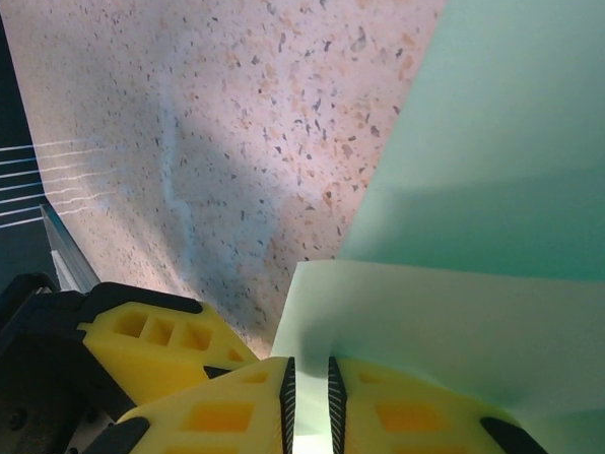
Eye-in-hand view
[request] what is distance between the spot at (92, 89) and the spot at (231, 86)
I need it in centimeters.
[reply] 16.2 centimeters.
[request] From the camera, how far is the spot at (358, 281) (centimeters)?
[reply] 8.8 centimeters.
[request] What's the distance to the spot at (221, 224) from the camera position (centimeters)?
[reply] 16.1 centimeters.
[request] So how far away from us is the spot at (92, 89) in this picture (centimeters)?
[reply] 24.6 centimeters.
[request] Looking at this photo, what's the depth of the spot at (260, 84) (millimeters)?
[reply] 118 millimeters.
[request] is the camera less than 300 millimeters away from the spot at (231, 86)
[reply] Yes.
